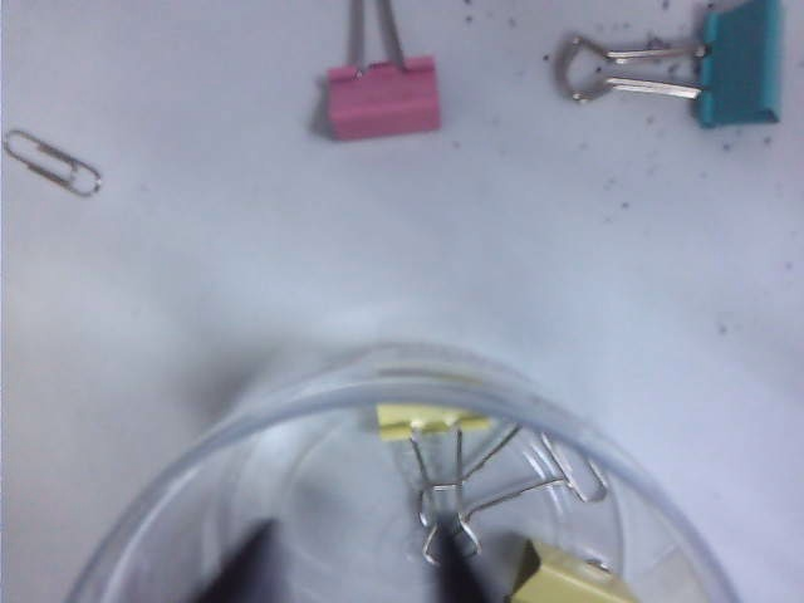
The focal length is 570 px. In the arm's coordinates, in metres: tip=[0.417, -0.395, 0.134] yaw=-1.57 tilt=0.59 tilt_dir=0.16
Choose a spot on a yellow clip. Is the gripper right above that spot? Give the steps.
Yellow clip: at (431, 423)
Spot straight below the gripper: (392, 474)
Offset right in the picture ~ 0.009 m
Offset up in the picture ~ 0.013 m
Picture right, in the arm's axes = (cos(yaw), sin(yaw)) = (cos(-1.57), sin(-1.57)) = (0.001, -1.000)
Picture up, in the arm's axes = (-sin(yaw), cos(yaw)) = (1.000, 0.001)
Move = offset right * picture right + offset up * picture up = 0.009 * (0.001, -1.000) + 0.013 * (1.000, 0.001) = (0.013, -0.009) m
Goal = tip + move = (0.417, -0.395) + (0.013, -0.009) = (0.430, -0.404) m
Distance to move = sqrt(0.013**2 + (-0.009)**2) = 0.016 m
Lined up (within 0.02 m)? 0.016 < 0.02, so yes
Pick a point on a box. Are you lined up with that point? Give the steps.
Box: at (315, 416)
Spot straight below the gripper: (392, 474)
Offset right in the picture ~ -0.019 m
Offset up in the picture ~ 0.013 m
Picture right, in the arm's axes = (cos(yaw), sin(yaw)) = (cos(-1.57), sin(-1.57)) = (0.001, -1.000)
Picture up, in the arm's axes = (-sin(yaw), cos(yaw)) = (1.000, 0.001)
Move = offset right * picture right + offset up * picture up = -0.019 * (0.001, -1.000) + 0.013 * (1.000, 0.001) = (0.013, 0.019) m
Goal = tip + move = (0.417, -0.395) + (0.013, 0.019) = (0.430, -0.376) m
Distance to move = sqrt(0.013**2 + 0.019**2) = 0.023 m
Lined up (within 0.02 m)? 0.023 >= 0.02, so no
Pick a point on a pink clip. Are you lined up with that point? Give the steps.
Pink clip: at (382, 102)
Spot straight below the gripper: (392, 474)
Offset right in the picture ~ -0.003 m
Offset up in the picture ~ 0.085 m
Picture right, in the arm's axes = (cos(yaw), sin(yaw)) = (cos(-1.57), sin(-1.57)) = (0.001, -1.000)
Picture up, in the arm's axes = (-sin(yaw), cos(yaw)) = (1.000, 0.001)
Move = offset right * picture right + offset up * picture up = -0.003 * (0.001, -1.000) + 0.085 * (1.000, 0.001) = (0.085, 0.003) m
Goal = tip + move = (0.417, -0.395) + (0.085, 0.003) = (0.502, -0.392) m
Distance to move = sqrt(0.085**2 + 0.003**2) = 0.085 m
Lined up (within 0.02 m)? 0.085 >= 0.02, so no
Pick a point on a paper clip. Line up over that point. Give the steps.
Paper clip: at (53, 163)
Spot straight below the gripper: (392, 474)
Offset right in the picture ~ -0.086 m
Offset up in the picture ~ 0.074 m
Picture right, in the arm's axes = (cos(yaw), sin(yaw)) = (cos(-1.57), sin(-1.57)) = (0.001, -1.000)
Picture up, in the arm's axes = (-sin(yaw), cos(yaw)) = (1.000, 0.001)
Move = offset right * picture right + offset up * picture up = -0.086 * (0.001, -1.000) + 0.074 * (1.000, 0.001) = (0.074, 0.086) m
Goal = tip + move = (0.417, -0.395) + (0.074, 0.086) = (0.491, -0.309) m
Distance to move = sqrt(0.074**2 + 0.086**2) = 0.113 m
Lined up to begin with (within 0.02 m)? 0.113 >= 0.02, so no
